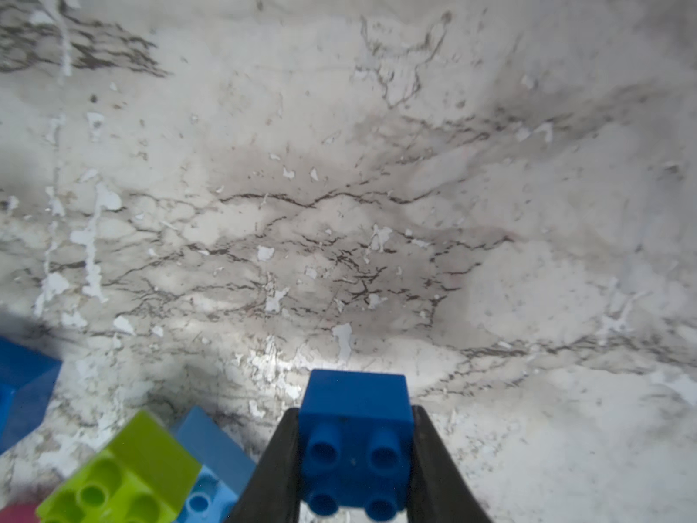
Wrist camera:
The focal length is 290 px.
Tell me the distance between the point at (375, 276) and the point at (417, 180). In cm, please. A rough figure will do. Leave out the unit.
4

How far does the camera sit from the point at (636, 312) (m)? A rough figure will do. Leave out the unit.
0.14

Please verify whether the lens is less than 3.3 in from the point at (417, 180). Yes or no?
No.

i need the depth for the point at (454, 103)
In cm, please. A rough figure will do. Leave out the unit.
12

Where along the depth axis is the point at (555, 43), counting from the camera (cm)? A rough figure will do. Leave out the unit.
12

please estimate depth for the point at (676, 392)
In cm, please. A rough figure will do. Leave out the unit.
15

